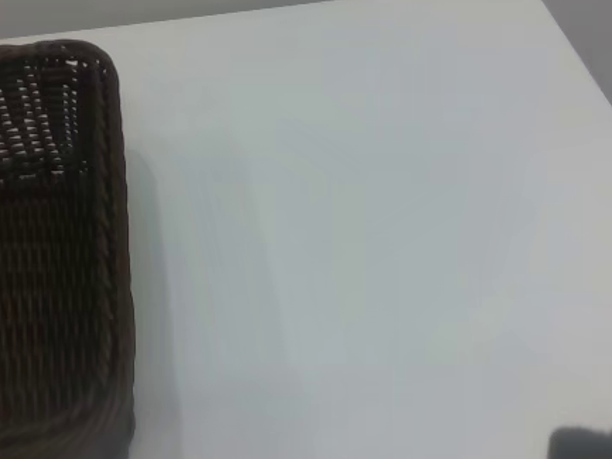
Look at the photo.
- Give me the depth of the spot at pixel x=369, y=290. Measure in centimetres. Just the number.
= 54.8
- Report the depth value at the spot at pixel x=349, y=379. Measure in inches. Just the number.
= 19.8
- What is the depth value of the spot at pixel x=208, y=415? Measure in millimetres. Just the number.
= 486
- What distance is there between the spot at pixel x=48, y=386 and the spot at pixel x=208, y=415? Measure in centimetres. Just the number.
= 9.3
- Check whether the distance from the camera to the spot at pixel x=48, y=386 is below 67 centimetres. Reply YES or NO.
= YES
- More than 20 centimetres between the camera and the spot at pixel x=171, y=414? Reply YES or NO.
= YES
